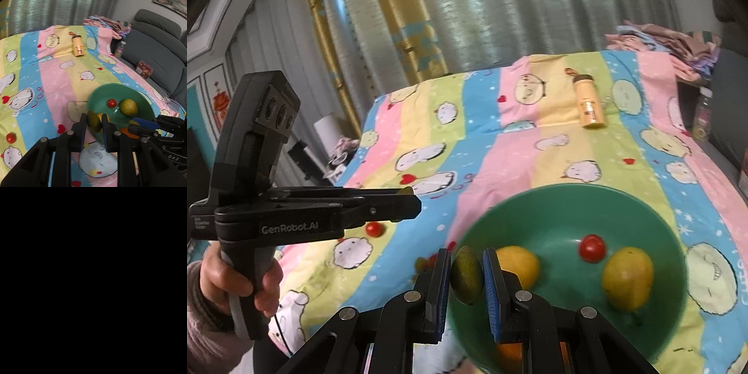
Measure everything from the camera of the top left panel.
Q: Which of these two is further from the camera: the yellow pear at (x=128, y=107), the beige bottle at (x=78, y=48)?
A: beige bottle
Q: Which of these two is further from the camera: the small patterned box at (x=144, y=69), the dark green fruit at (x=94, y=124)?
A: small patterned box
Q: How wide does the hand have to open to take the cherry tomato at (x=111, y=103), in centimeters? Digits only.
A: 3.5
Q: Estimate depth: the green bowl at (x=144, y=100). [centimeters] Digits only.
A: 26.4
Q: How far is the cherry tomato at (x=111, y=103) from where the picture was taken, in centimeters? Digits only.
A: 29.5
